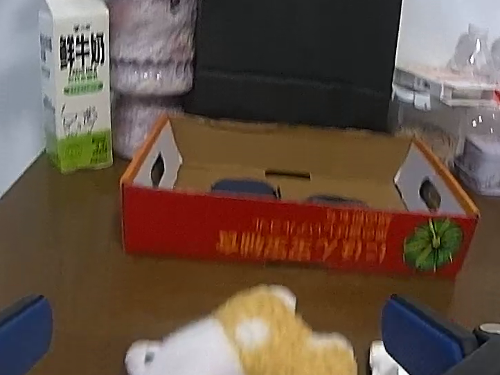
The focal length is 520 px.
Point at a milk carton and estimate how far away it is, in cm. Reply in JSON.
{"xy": [75, 17], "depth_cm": 57.8}
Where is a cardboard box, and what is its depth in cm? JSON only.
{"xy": [411, 221], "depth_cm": 43.7}
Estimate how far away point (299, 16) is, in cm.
61.9
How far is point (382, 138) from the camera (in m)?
0.641
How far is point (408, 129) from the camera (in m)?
0.670
